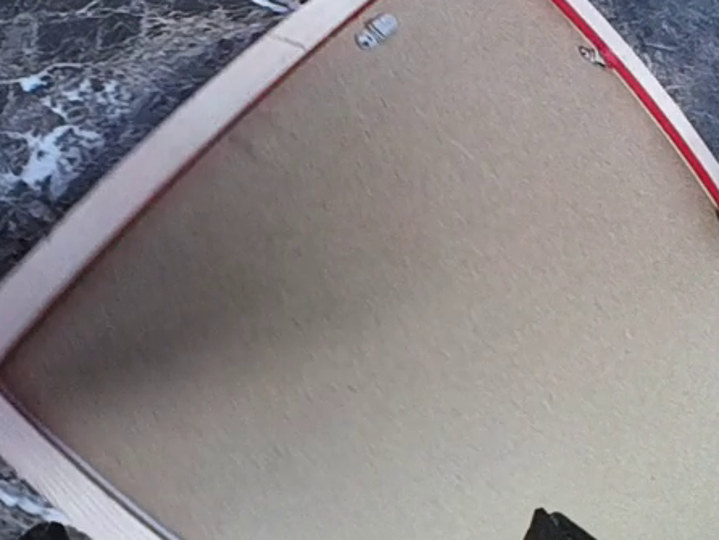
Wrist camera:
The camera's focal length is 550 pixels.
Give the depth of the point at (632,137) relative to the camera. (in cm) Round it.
Around 27 cm.
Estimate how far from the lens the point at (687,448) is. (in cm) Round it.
I'd say 25 cm.
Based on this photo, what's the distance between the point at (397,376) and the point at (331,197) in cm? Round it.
approx 7 cm
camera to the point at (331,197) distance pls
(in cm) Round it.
About 20 cm from the camera.
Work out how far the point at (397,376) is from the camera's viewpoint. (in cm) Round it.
Looks like 20 cm.
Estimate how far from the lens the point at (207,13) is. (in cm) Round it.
It's about 21 cm away.
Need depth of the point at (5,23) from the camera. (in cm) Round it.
Looks like 18 cm.
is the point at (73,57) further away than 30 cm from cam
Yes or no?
no
